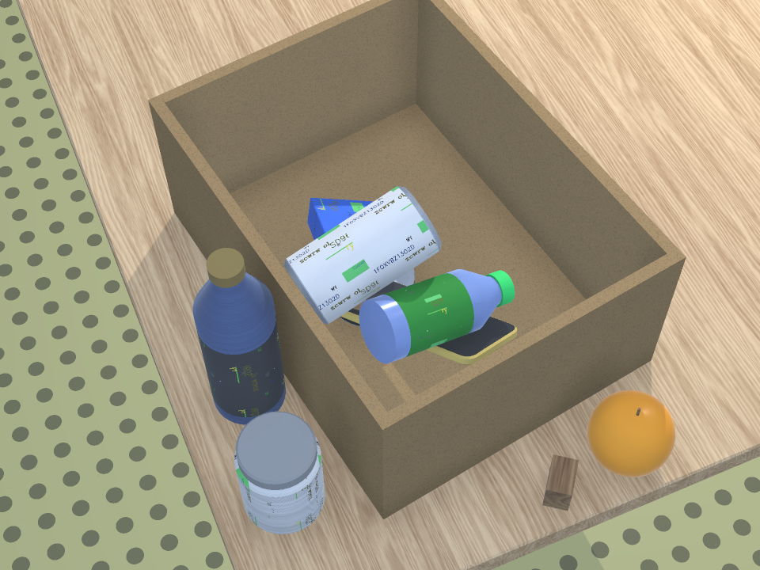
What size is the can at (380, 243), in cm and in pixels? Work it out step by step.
Real size ≈ 12.1 cm
Endpoints: (302, 294), (425, 214)
Apparent size = √((425 − 302)² + (294 − 214)²) = 147 px
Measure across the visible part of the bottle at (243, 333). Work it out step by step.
Real size ≈ 6.5 cm
Endpoints: (200, 344), (276, 326)
Apparent size = √((276 − 200)² + (344 − 326)²) = 78 px
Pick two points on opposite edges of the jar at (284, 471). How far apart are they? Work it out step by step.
Real size ≈ 6.9 cm
Endpoints: (239, 482), (322, 463)
Apparent size = √((322 − 239)² + (482 − 463)²) = 85 px
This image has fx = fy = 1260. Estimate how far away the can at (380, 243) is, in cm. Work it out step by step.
Distance from the camera = focal length × real size / apparent size = 1260 × 12.1 / 147 = 103.7 cm
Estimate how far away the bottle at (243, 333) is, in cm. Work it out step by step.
Distance from the camera = focal length × real size / apparent size = 1260 × 6.5 / 78 = 105.0 cm
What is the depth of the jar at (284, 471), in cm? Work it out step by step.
Distance from the camera = focal length × real size / apparent size = 1260 × 6.9 / 85 = 102.3 cm
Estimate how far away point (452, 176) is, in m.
1.317
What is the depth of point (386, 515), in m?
1.104
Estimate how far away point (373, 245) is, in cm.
104.2
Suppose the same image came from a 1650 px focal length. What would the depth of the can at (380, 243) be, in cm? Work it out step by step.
Distance from the camera = focal length × real size / apparent size = 1650 × 12.1 / 147 = 135.8 cm
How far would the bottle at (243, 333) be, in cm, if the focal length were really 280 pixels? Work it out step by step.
Distance from the camera = focal length × real size / apparent size = 280 × 6.5 / 78 = 23.3 cm
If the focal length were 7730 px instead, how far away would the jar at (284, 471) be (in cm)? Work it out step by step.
Distance from the camera = focal length × real size / apparent size = 7730 × 6.9 / 85 = 627.5 cm
